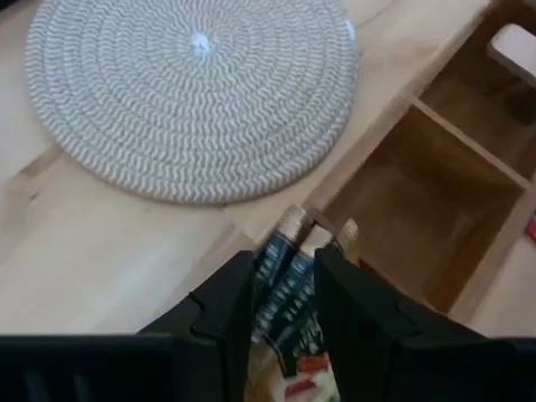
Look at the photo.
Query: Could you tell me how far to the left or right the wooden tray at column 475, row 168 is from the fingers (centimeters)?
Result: It's 9.5 cm right.
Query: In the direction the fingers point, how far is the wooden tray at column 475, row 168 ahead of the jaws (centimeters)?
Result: That'd be 7.0 cm.
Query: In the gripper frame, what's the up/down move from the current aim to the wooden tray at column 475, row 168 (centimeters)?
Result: That's 1.3 cm up, gripper frame.
